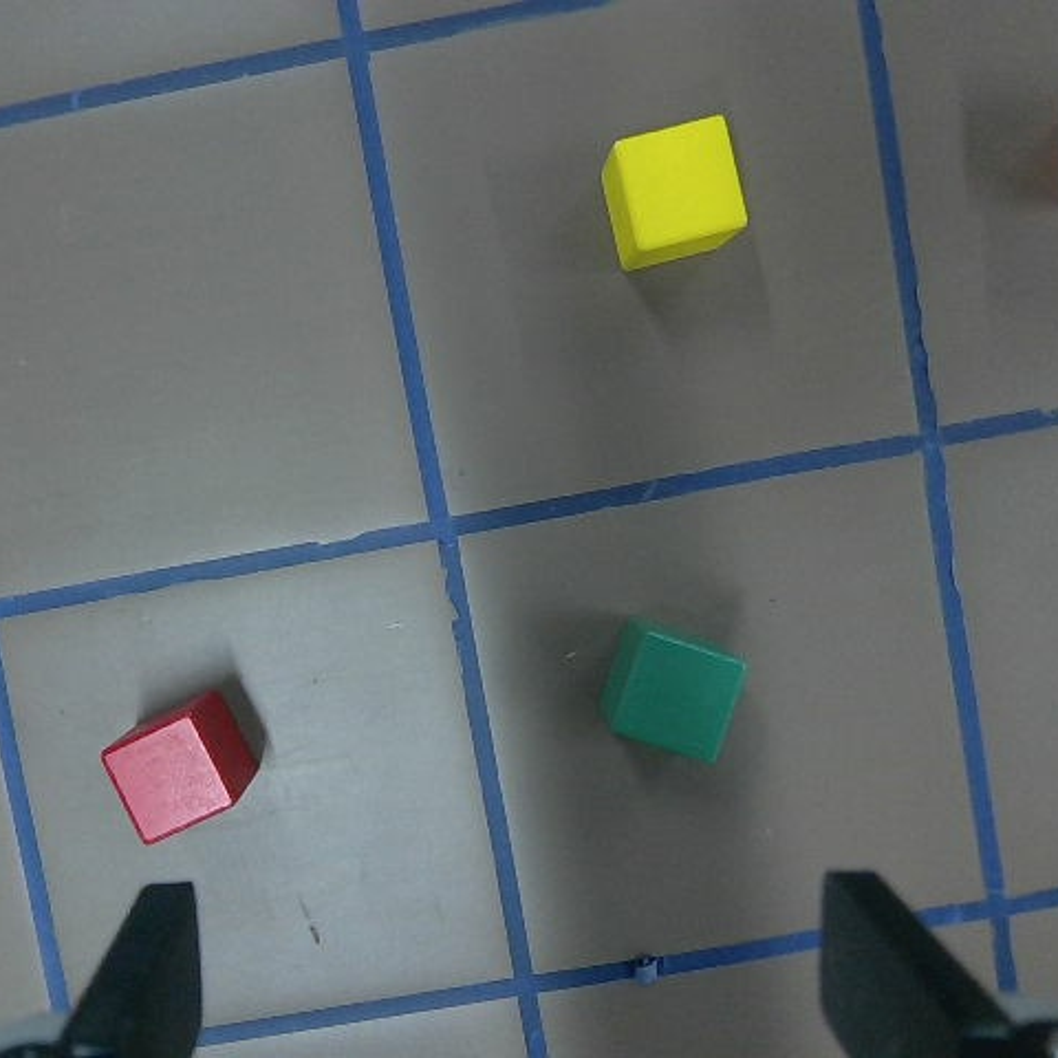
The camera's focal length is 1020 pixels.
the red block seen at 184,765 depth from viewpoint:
46.8 cm
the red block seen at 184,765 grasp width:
6.5 cm
